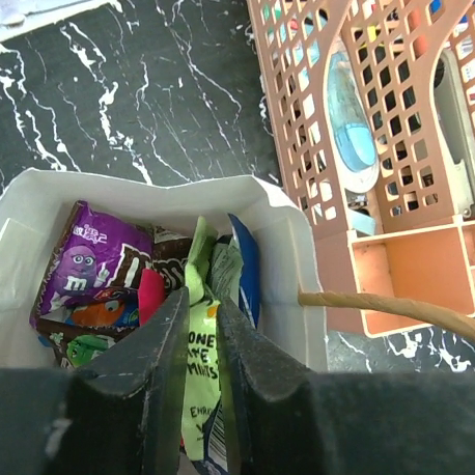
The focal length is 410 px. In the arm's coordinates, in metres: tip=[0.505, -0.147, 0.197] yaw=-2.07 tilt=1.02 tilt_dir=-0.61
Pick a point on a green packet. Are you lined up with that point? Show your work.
Green packet: pixel (201, 363)
Where the gripper would land if it went straight down: (191, 303)
Gap right in the image ≈ 0.005 m
Gap up in the image ≈ -0.026 m
Image right, in the arm's axes = (cos(yaw), sin(yaw)) = (cos(-2.07), sin(-2.07)) = (-0.479, -0.878)
Image up, in the arm's axes = (-sin(yaw), cos(yaw)) = (0.878, -0.479)
Move = gap right × image right + gap up × image up = 0.005 × (-0.479, -0.878) + (-0.026) × (0.878, -0.479) = (-0.025, 0.008) m
Target = tip + move = (0.505, -0.147) + (-0.025, 0.008) = (0.480, -0.139) m
Distance to move = √((-0.025)² + 0.008²) = 0.026 m
Lined up (within 0.02 m)? 0.026 ≥ 0.02, so no
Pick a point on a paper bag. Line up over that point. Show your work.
Paper bag: pixel (18, 222)
Where the gripper would land if it went straight down: (191, 303)
Gap right in the image ≈ -0.063 m
Gap up in the image ≈ 0.026 m
Image right, in the arm's axes = (cos(yaw), sin(yaw)) = (cos(-2.07), sin(-2.07)) = (-0.479, -0.878)
Image up, in the arm's axes = (-sin(yaw), cos(yaw)) = (0.878, -0.479)
Move = gap right × image right + gap up × image up = -0.063 × (-0.479, -0.878) + 0.026 × (0.878, -0.479) = (0.053, 0.043) m
Target = tip + move = (0.505, -0.147) + (0.053, 0.043) = (0.558, -0.104) m
Distance to move = √(0.053² + 0.043²) = 0.068 m
Lined up to begin with (within 0.02 m)? 0.068 ≥ 0.02, so no
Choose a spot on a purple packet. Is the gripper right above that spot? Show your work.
Purple packet: pixel (90, 260)
Where the gripper would land if it went straight down: (191, 303)
Gap right in the image ≈ -0.043 m
Gap up in the image ≈ 0.019 m
Image right, in the arm's axes = (cos(yaw), sin(yaw)) = (cos(-2.07), sin(-2.07)) = (-0.479, -0.878)
Image up, in the arm's axes = (-sin(yaw), cos(yaw)) = (0.878, -0.479)
Move = gap right × image right + gap up × image up = -0.043 × (-0.479, -0.878) + 0.019 × (0.878, -0.479) = (0.037, 0.029) m
Target = tip + move = (0.505, -0.147) + (0.037, 0.029) = (0.542, -0.118) m
Distance to move = √(0.037² + 0.029²) = 0.047 m
Lined up (within 0.02 m)? 0.047 ≥ 0.02, so no
